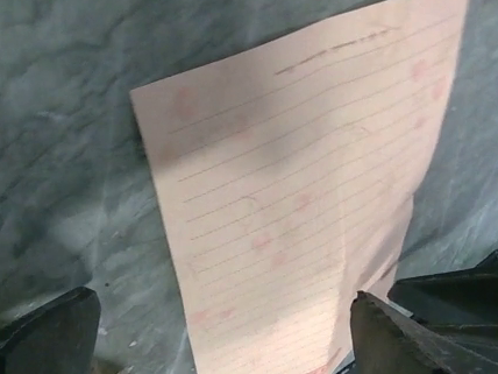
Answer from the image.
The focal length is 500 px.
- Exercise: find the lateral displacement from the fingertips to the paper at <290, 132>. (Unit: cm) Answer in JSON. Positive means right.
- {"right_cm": 2.2}
